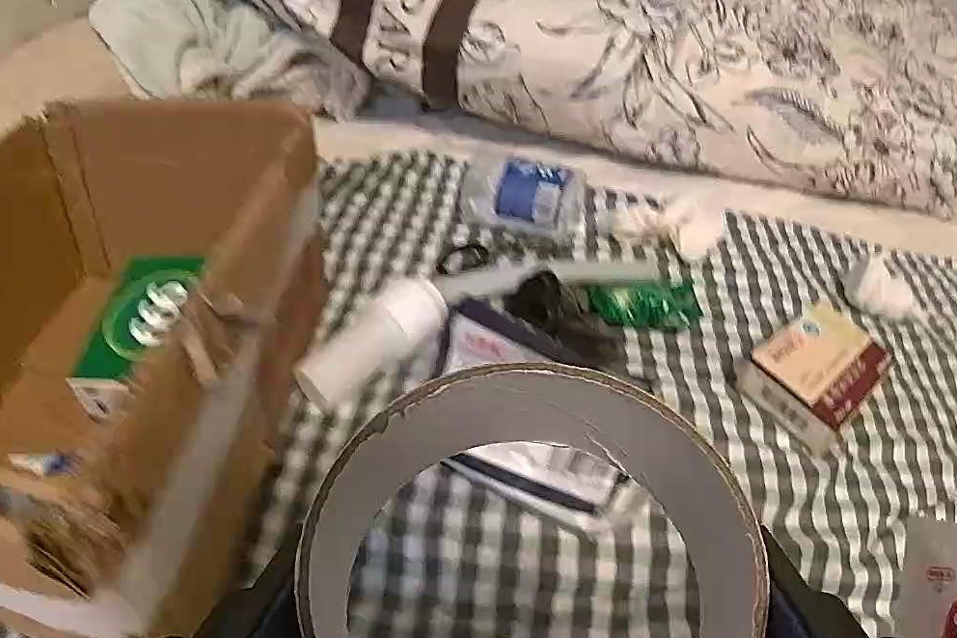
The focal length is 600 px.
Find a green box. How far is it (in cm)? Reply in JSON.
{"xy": [152, 291], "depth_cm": 25.8}
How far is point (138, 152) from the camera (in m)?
0.297
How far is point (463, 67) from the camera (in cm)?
49.0
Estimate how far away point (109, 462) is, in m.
0.127
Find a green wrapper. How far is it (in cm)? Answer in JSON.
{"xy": [672, 309], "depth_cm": 38.3}
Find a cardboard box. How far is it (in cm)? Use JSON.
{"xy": [817, 370], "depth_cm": 34.2}
